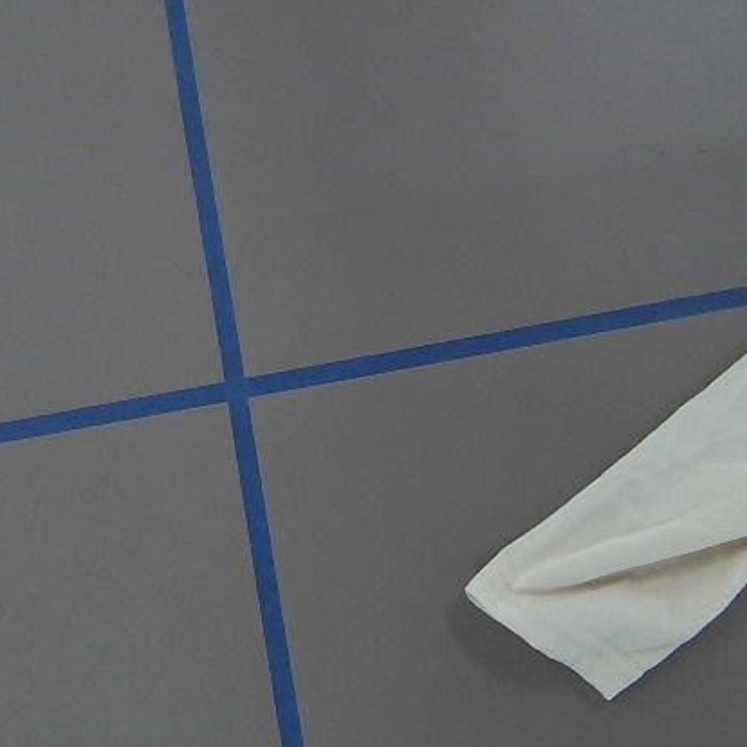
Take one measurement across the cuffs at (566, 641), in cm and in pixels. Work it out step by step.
True size ≈ 8.5 cm
Edge pixels: (471, 580), (630, 683)
Size in the image = √((630 - 471)² + (683 - 580)²) = 189 px
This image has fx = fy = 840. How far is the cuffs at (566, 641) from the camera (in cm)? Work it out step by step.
Distance = focal length · true size / size in the image = 840 · 8.5 / 189 = 37.8 cm
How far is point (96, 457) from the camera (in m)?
0.403
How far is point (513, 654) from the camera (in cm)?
38.7
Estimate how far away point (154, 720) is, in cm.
38.1
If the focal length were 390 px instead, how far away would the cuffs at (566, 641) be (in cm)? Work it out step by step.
Distance = focal length · true size / size in the image = 390 · 8.5 / 189 = 17.5 cm
